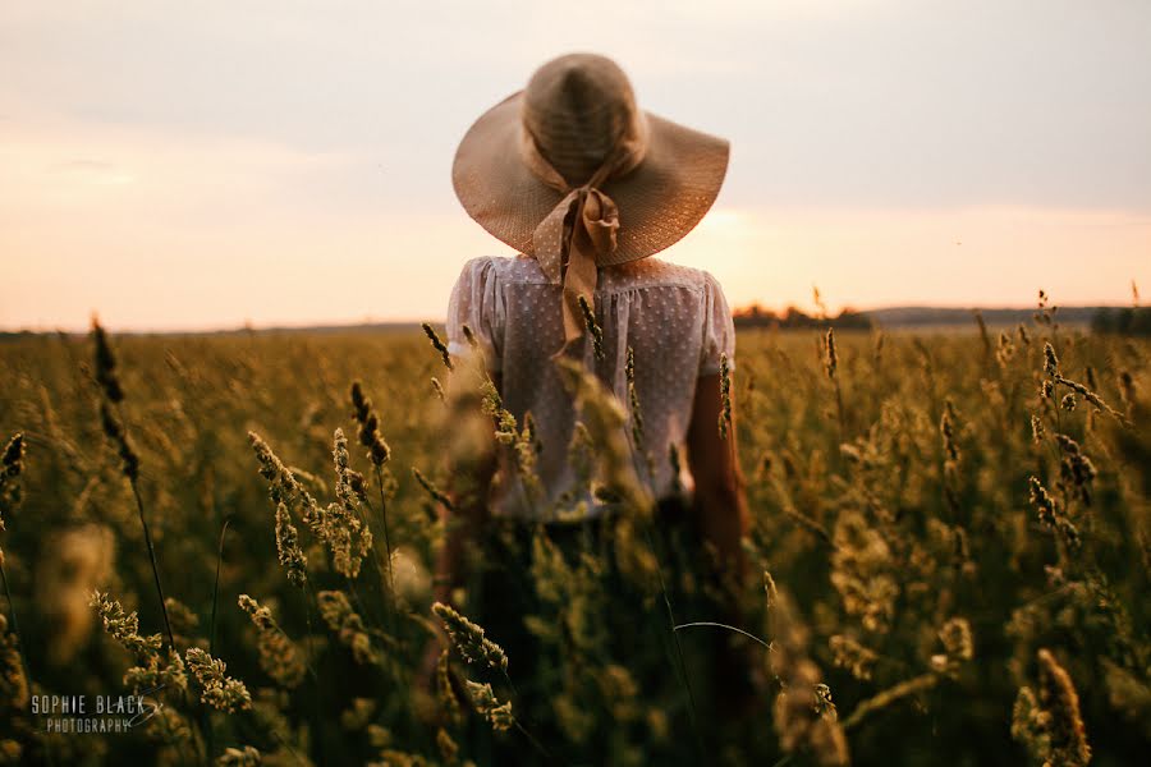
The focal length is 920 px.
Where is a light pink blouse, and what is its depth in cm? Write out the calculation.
Pixel: (627, 317)
Edge pixels: (453, 353), (734, 348)
Apparent span = sqrt((734 - 453)^2 + (353 - 348)^2) = 281 px
Physical span: about 43.5 cm
Distance from the camera = focal length * physical span / apparent span = 920 * 43.5 / 281 = 142.4 cm
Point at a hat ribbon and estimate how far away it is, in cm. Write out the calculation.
Pixel: (577, 229)
Edge pixels: (562, 352), (620, 142)
Apparent span = sqrt((620 - 562)^2 + (352 - 142)^2) = 218 px
Physical span: about 30.8 cm
Distance from the camera = focal length * physical span / apparent span = 920 * 30.8 / 218 = 130.0 cm
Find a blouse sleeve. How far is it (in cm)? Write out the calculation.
Pixel: (476, 312)
Edge pixels: (475, 258), (489, 370)
Apparent span = sqrt((489 - 475)^2 + (370 - 258)^2) = 113 px
Physical span: about 17.0 cm
Distance from the camera = focal length * physical span / apparent span = 920 * 17.0 / 113 = 138.4 cm
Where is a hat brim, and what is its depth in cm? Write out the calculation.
Pixel: (636, 193)
Edge pixels: (452, 178), (718, 191)
Apparent span = sqrt((718 - 452)^2 + (191 - 178)^2) = 266 px
Physical span: about 41.0 cm
Distance from the camera = focal length * physical span / apparent span = 920 * 41.0 / 266 = 141.8 cm
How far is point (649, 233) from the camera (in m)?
1.384
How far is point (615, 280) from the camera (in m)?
1.393
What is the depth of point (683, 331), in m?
1.424
